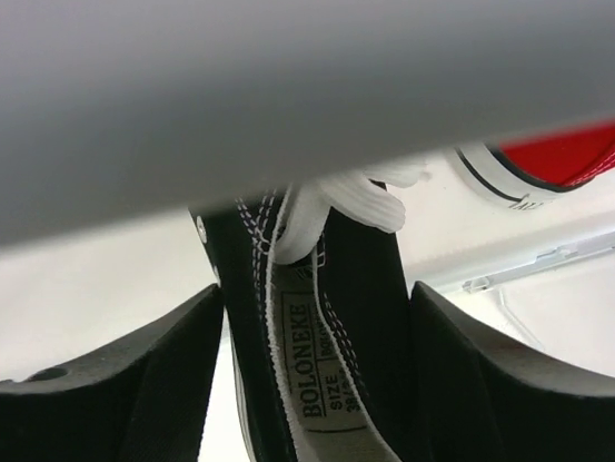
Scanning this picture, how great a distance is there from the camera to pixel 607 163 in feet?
0.50

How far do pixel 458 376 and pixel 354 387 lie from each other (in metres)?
0.04

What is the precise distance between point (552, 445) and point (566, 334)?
0.54 m

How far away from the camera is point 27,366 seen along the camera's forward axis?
15.0 centimetres

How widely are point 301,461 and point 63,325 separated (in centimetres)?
9.7

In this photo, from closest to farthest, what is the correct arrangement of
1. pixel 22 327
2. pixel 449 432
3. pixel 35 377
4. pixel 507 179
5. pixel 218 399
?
pixel 35 377 → pixel 449 432 → pixel 22 327 → pixel 507 179 → pixel 218 399

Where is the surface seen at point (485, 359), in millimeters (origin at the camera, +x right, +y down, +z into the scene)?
(34, 24, 82)

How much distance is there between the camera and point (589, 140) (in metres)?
0.15

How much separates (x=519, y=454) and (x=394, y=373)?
0.06 metres

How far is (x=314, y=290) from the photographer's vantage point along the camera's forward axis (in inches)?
4.98

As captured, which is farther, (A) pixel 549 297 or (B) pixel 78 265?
(A) pixel 549 297

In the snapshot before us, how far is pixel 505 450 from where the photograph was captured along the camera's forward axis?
0.232 feet

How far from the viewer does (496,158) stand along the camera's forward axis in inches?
6.86

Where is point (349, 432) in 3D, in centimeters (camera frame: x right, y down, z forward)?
(1.2, 5.7, 12.2)

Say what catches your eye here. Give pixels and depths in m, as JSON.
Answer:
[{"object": "black shoe", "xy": [340, 359], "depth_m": 0.125}, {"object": "red shoe", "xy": [579, 153], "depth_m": 0.154}, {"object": "white shelf", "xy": [446, 231], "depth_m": 0.183}]

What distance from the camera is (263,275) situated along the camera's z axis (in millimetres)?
119

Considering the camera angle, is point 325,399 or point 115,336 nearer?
point 325,399

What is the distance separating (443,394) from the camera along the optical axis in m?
0.11
